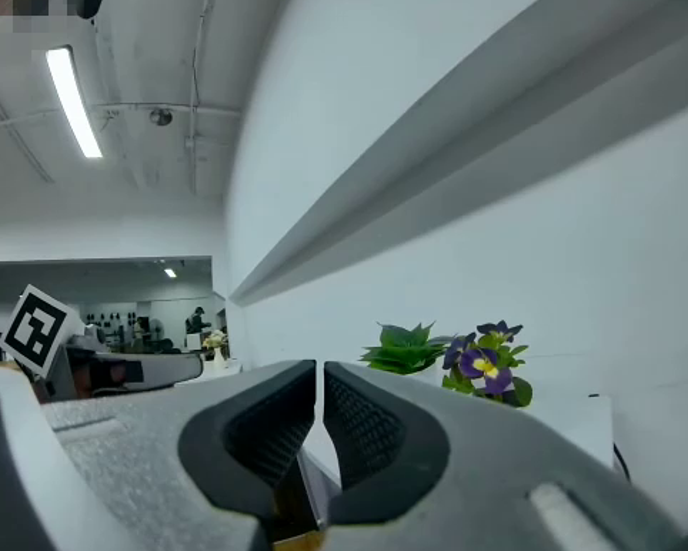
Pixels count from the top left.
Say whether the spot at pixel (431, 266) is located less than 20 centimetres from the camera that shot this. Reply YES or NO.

NO

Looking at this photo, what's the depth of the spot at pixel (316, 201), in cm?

53 centimetres

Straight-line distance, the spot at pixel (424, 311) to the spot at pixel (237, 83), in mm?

2113 millimetres

